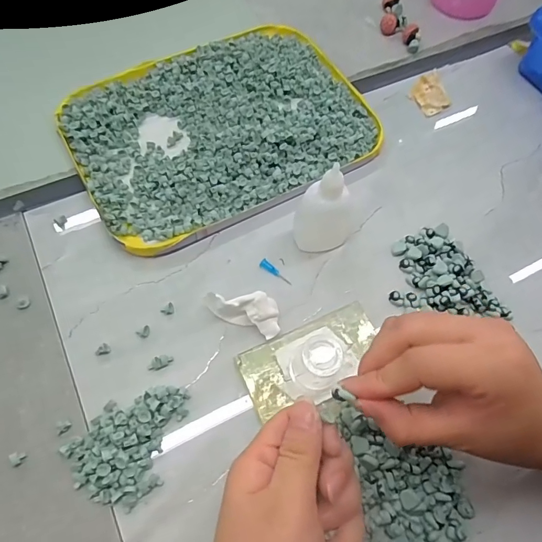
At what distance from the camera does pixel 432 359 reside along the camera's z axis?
0.197 m

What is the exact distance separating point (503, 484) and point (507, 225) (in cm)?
21.4

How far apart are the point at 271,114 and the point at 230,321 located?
0.689ft

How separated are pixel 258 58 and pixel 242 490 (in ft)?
1.291

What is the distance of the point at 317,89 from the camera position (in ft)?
1.388

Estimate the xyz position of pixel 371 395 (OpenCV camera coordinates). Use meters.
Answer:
(0.050, 0.062, 0.207)

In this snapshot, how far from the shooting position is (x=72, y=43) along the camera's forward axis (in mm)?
516

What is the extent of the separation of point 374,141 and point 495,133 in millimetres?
131

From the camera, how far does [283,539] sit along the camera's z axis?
0.181 meters

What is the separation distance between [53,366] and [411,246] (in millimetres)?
295

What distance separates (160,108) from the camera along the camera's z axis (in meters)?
0.408

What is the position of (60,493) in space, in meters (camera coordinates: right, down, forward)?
(-0.134, 0.141, 0.265)

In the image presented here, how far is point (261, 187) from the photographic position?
35.9 centimetres

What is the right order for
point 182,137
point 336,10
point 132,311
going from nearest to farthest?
point 132,311 → point 182,137 → point 336,10

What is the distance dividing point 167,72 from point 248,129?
0.400 ft

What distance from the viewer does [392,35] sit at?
47.9 cm

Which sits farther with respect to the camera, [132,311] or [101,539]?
[132,311]

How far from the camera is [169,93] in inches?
16.22

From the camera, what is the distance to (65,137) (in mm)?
379

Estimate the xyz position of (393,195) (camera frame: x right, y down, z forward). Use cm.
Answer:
(11.2, -6.9, 38.2)

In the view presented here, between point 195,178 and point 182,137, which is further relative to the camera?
point 182,137

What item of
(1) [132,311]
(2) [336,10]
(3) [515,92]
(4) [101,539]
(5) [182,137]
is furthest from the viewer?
(2) [336,10]
